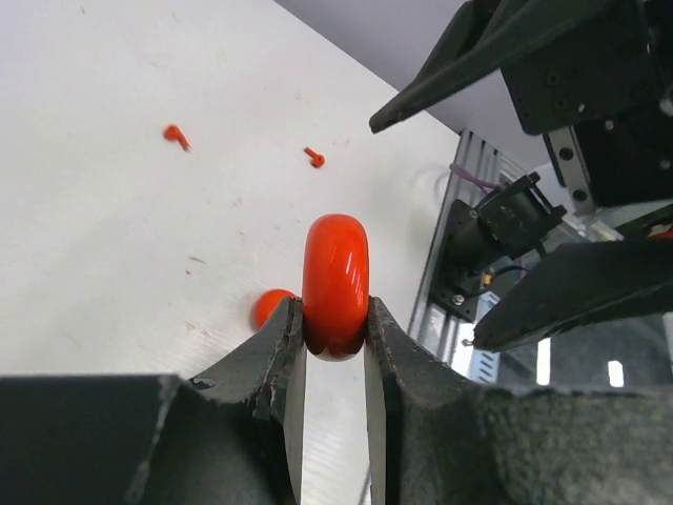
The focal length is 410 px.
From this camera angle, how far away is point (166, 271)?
37.5cm

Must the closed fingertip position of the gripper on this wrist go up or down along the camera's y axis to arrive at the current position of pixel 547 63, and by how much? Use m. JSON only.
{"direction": "up", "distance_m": 0.092}

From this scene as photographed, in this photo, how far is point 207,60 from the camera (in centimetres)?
53.3

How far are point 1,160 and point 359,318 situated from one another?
392mm

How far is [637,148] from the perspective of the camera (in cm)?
16.5

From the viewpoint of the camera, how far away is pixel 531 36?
0.112m

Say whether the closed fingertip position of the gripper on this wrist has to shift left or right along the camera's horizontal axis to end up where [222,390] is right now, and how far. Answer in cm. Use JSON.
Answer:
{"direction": "left", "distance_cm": 1.9}

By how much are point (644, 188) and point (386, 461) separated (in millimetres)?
171

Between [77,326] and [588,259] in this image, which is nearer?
[588,259]

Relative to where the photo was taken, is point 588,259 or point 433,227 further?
point 433,227

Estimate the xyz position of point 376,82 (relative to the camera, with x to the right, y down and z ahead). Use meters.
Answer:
(0.068, -0.294, 0.695)

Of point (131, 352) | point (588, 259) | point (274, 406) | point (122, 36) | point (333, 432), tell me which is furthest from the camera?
point (122, 36)

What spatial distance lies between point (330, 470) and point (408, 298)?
213 mm

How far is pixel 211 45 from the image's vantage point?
21.69 inches

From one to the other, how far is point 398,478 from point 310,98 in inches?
23.30

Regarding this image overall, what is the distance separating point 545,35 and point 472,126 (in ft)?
2.303

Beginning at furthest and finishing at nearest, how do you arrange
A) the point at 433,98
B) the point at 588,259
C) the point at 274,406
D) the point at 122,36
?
1. the point at 122,36
2. the point at 588,259
3. the point at 433,98
4. the point at 274,406

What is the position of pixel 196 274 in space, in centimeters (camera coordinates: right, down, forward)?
(-13.2, 1.6, 38.6)

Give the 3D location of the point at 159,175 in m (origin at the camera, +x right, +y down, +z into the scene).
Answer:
(-0.182, -0.083, 0.420)

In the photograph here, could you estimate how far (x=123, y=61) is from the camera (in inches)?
18.48

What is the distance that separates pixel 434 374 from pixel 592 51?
0.137 metres

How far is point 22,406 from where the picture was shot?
3.3 centimetres

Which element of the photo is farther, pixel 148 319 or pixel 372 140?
pixel 372 140

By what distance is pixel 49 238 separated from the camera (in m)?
0.343

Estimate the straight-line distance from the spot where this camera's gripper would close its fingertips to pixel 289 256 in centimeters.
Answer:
30.0

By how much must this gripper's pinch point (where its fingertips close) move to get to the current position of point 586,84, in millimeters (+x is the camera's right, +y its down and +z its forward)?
(93, -82, 3)

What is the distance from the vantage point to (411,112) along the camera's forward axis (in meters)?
0.123
